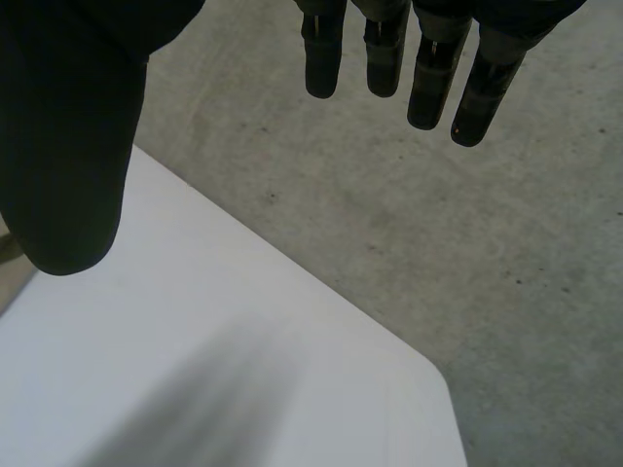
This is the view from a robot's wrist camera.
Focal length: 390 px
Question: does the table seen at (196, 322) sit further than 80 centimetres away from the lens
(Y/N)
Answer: N

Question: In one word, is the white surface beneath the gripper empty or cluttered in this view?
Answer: Empty

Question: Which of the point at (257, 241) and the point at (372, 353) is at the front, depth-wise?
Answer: The point at (372, 353) is closer.

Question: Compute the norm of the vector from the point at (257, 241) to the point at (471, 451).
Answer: Approximately 57.1 centimetres.

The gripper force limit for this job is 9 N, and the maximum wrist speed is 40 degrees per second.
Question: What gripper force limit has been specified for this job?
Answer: 9 N

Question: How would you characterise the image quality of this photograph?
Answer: Slightly soft and grainy

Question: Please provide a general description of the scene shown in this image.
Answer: The view looks down past dark, rounded robotic fingers at the top and a larger dark digit at the left. Below them is a smooth white surface with a rounded corner, and beyond it lies a speckled grey floor.

